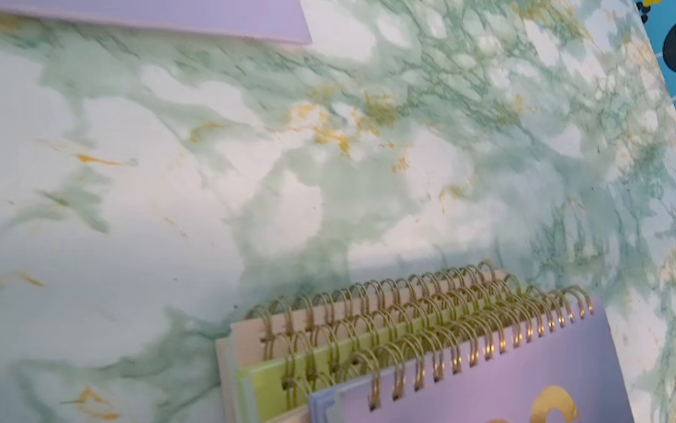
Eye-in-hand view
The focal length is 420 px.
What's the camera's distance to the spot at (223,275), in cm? Roughly 16 cm.
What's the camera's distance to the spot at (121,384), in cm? Roughly 13 cm.
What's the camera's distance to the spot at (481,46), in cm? Roughly 30 cm.
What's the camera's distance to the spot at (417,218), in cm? Roughly 22 cm.
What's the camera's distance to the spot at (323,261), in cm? Roughly 18 cm.
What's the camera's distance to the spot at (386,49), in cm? Roughly 25 cm.
